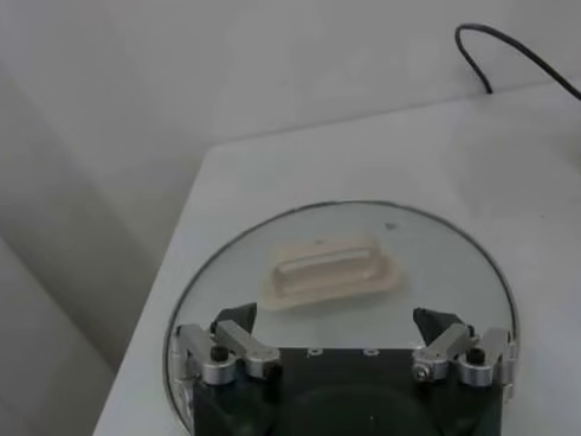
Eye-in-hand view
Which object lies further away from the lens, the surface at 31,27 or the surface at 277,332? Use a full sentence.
Out of the surface at 31,27 and the surface at 277,332, the one further from the camera is the surface at 31,27.
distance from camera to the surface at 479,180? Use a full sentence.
The range from the camera to the surface at 479,180 is 41.5 centimetres.
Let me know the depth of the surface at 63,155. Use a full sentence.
The surface at 63,155 lies at roughly 64.4 centimetres from the camera.
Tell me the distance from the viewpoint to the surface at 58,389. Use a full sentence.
Relative to the camera, the surface at 58,389 sits at a depth of 63.3 centimetres.
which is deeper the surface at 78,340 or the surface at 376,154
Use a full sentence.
Checking the surface at 78,340 against the surface at 376,154, the farther from the camera turns out to be the surface at 78,340.
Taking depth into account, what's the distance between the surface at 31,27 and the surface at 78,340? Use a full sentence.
distance from the surface at 31,27 to the surface at 78,340 is roughly 49.1 centimetres
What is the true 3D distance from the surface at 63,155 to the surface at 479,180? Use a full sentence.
The Euclidean distance from the surface at 63,155 to the surface at 479,180 measures 61.8 centimetres.
